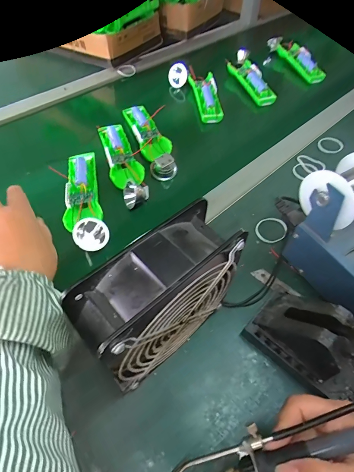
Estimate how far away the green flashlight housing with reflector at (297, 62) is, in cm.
75.7
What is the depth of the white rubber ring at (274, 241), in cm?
42.8
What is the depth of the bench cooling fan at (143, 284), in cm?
28.2
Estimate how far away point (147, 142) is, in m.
0.527
